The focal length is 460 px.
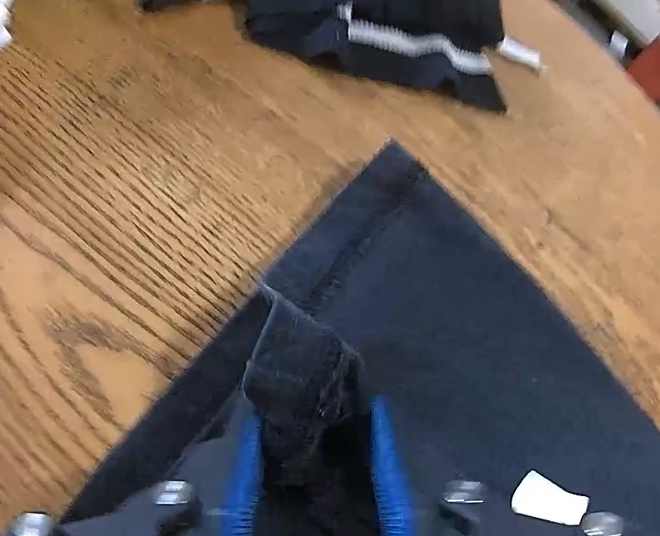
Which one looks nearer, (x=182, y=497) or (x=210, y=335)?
(x=182, y=497)

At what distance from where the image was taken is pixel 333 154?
0.646 ft

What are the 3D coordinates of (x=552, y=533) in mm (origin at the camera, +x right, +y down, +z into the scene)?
(41, 48, 67)

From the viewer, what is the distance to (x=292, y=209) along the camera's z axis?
177mm

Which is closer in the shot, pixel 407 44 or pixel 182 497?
pixel 182 497

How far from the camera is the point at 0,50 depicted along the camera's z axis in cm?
15.7

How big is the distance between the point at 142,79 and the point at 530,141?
227 millimetres

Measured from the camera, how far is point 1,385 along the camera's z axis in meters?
0.112

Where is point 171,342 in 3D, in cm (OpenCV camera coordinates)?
(-5.0, 2.3, 13.9)

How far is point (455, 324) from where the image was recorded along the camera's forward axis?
0.570ft

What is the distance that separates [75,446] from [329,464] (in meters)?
0.077

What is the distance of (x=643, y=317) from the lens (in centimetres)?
24.7

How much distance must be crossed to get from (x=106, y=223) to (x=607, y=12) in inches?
96.12

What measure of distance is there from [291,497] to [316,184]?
119mm

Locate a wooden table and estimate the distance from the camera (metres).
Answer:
[36,236], 0.135 metres

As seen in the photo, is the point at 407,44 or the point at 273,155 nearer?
the point at 273,155

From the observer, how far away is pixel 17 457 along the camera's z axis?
106mm

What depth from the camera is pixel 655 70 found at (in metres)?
1.515
